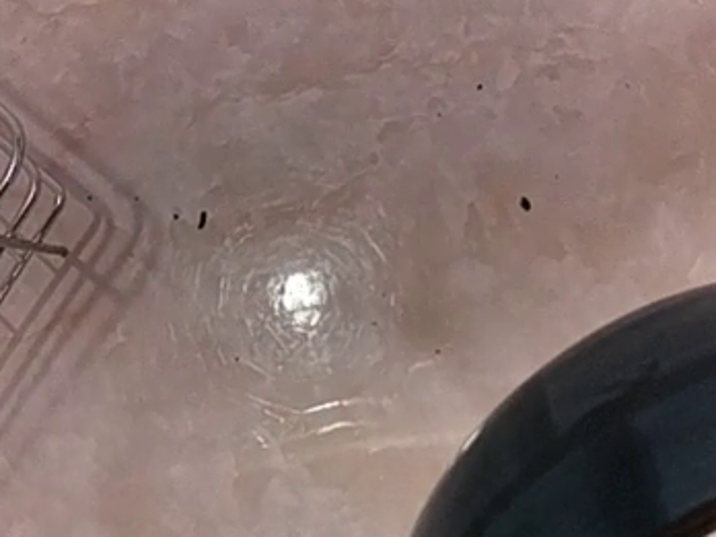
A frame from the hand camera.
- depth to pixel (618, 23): 0.269 m
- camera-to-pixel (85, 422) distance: 0.261 m
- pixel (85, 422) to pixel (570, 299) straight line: 0.188 m
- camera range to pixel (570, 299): 0.255 m
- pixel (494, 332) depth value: 0.255 m
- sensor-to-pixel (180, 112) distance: 0.276 m
